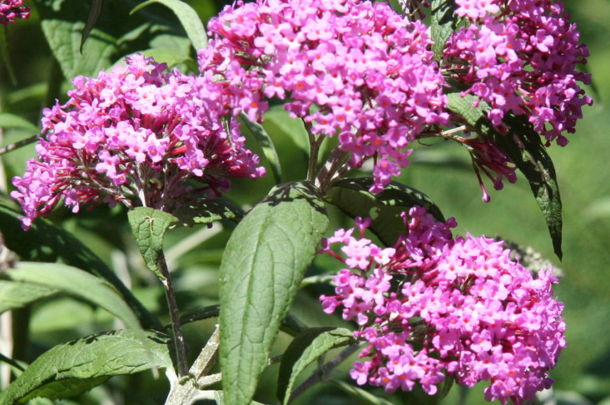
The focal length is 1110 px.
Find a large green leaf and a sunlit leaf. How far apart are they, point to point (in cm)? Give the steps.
Large green leaf: at (521, 157), depth ≈ 40.6 cm
Sunlit leaf: at (150, 234), depth ≈ 38.3 cm
Gap in the image plane ≈ 13.5 cm
Depth gap = 40.6 - 38.3 = 2.3 cm
Straight-line distance = √(gap in the image plane² + depth gap²) = √(13.5² + 2.3²) = 13.7 cm
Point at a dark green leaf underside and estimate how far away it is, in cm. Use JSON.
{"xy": [380, 205], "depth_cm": 43.6}
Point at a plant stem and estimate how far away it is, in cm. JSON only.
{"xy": [174, 318], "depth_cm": 40.9}
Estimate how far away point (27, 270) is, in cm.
35.6
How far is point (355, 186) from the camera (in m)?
0.424
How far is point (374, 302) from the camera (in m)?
0.408
